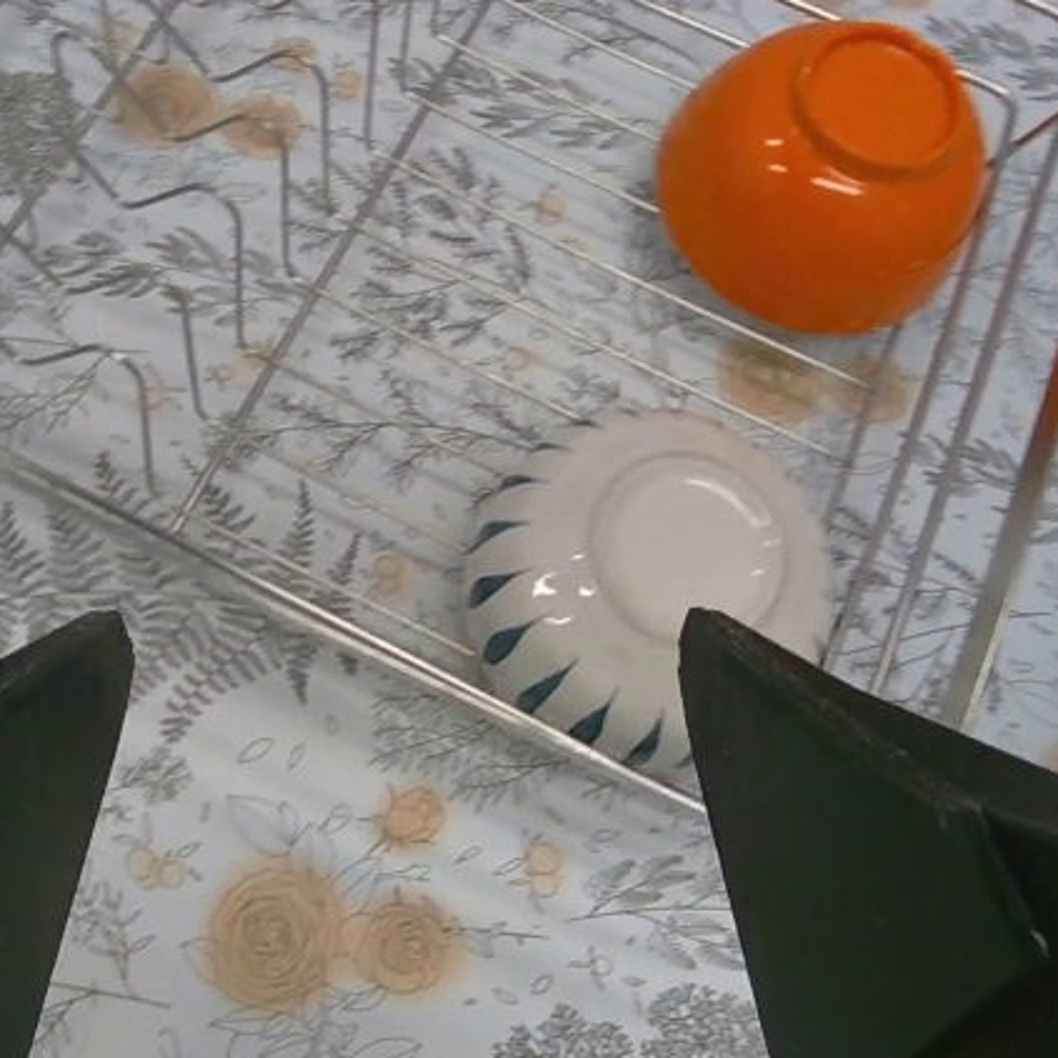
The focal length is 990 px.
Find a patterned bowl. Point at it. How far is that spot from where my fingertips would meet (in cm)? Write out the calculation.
Where the fingertips would meet: at (401, 635), depth ≈ 14.9 cm
Patterned bowl: at (649, 561), depth ≈ 26.5 cm
Forward = object depth - fingertip depth = 26.5 - 14.9 = 11.6 cm
Right of the fingertips ≈ 6.6 cm
Down from the fingertips ≈ -0.5 cm
Distance = √(forward² + right² + down²) = √(11.6² + 6.6² + (-0.5)²) = 13.4 cm
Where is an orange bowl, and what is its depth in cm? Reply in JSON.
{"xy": [824, 173], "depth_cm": 31.2}
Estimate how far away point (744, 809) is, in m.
0.120
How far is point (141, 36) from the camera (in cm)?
40.4
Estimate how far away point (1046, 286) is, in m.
0.391
